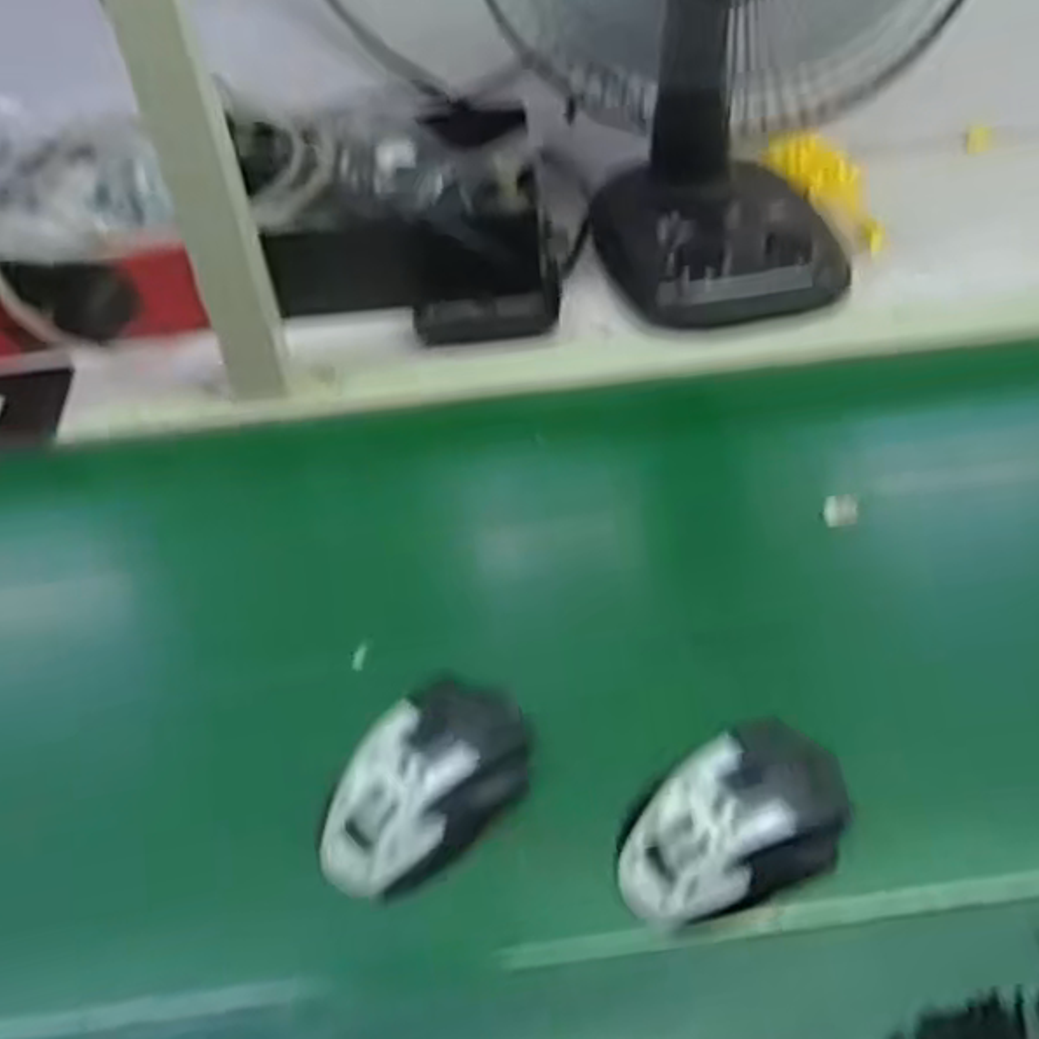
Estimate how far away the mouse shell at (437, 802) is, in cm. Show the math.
Edge pixels: (324, 878), (512, 699)
True size: about 12.9 cm
Size in the image = sqrt((512 - 324)^2 + (878 - 699)^2) = 260 px
Focal length: about 1130 px
Depth = focal length * true size / size in the image = 1130 * 12.9 / 260 = 56.1 cm
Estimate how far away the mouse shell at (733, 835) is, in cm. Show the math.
Edge pixels: (616, 881), (842, 772)
True size: about 12.0 cm
Size in the image = sqrt((842 - 616)^2 + (881 - 772)^2) = 251 px
Depth = focal length * true size / size in the image = 1130 * 12.0 / 251 = 54.0 cm
